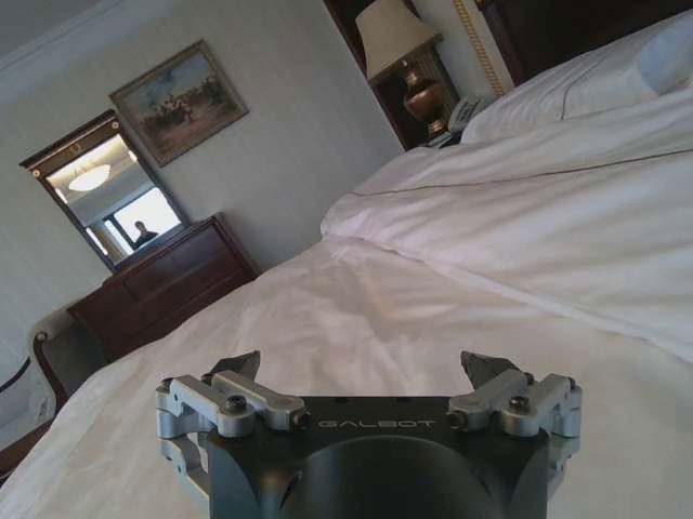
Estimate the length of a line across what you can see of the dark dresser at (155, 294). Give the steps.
Real size ≈ 112.8 cm
Edge pixels: (92, 335), (234, 244)
Apparent size = sqrt((234 - 92)^2 + (335 - 244)^2) = 169 px
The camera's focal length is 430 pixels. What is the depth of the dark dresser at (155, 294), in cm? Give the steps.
Distance = focal length * real size / apparent size = 430 * 112.8 / 169 = 287.0 cm
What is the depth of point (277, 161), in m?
3.319
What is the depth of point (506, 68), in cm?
182.7
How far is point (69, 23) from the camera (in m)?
2.839
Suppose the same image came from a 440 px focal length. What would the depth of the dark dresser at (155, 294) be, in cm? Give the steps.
Distance = focal length * real size / apparent size = 440 * 112.8 / 169 = 293.7 cm
